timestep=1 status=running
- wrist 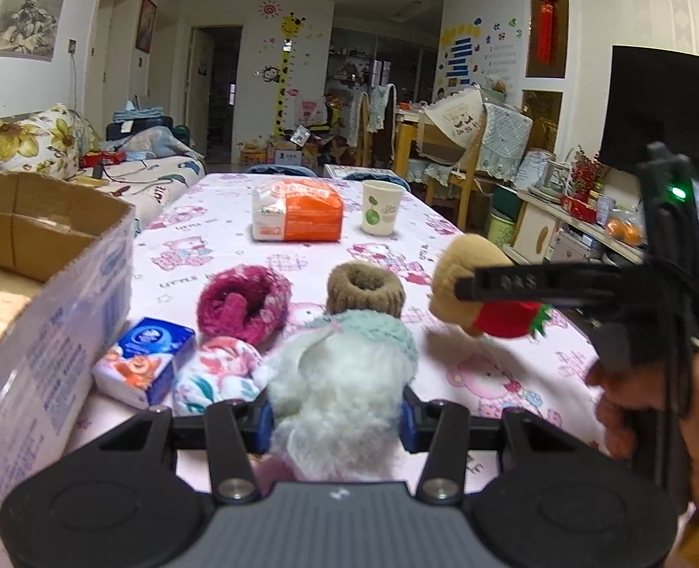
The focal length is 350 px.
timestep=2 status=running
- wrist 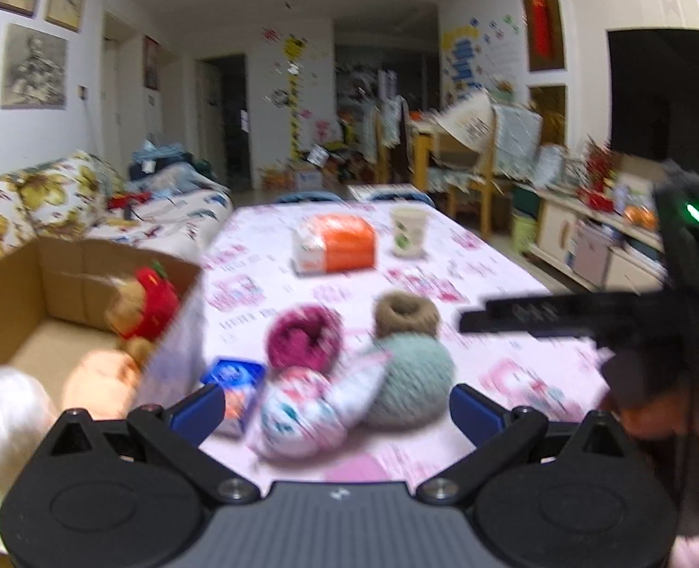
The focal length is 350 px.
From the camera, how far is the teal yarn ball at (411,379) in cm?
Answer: about 24.2 cm
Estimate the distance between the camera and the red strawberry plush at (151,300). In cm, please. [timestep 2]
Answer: about 22.9 cm
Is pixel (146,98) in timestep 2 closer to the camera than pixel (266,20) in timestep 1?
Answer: yes
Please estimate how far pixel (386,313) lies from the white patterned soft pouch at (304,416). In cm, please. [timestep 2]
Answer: about 13.9 cm
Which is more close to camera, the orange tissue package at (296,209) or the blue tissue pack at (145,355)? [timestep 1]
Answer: the blue tissue pack
